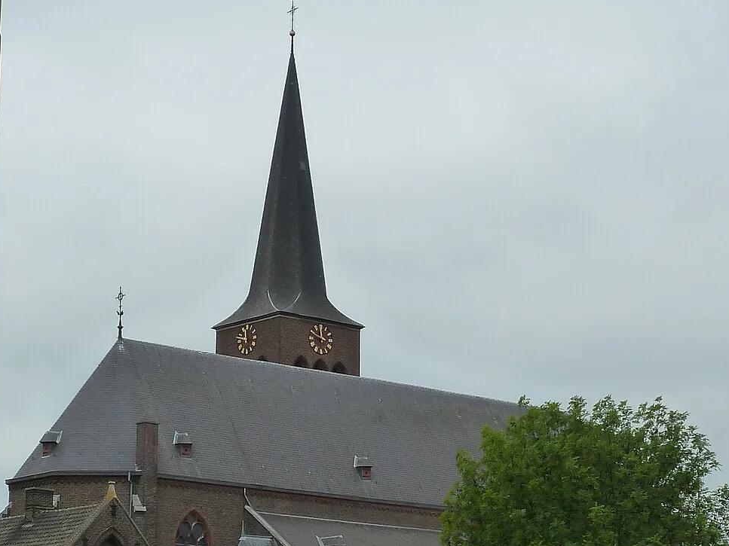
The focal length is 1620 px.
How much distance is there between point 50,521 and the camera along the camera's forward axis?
198 ft

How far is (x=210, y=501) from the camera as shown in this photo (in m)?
68.9

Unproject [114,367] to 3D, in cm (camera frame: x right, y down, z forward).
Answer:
(-1076, 409, 7036)

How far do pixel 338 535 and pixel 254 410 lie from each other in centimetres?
697

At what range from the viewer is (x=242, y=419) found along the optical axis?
72850 millimetres

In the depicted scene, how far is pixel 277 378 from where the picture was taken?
3001 inches

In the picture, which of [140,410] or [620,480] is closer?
[620,480]

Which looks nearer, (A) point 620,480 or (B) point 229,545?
(A) point 620,480

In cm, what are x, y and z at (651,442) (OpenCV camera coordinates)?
(604, 356, 3372)

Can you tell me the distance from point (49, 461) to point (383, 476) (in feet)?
54.6

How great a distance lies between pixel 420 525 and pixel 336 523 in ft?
17.8

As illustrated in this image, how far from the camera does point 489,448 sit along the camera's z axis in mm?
34599

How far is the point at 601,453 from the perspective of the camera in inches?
1306

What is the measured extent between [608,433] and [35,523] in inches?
1283

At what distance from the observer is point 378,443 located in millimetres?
77677

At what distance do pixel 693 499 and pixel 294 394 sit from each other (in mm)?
43475

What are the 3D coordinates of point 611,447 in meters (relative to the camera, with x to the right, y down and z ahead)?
(5.08, 3.60, 33.11)

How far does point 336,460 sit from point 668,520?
140ft

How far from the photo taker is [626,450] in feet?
110

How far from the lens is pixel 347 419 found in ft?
255
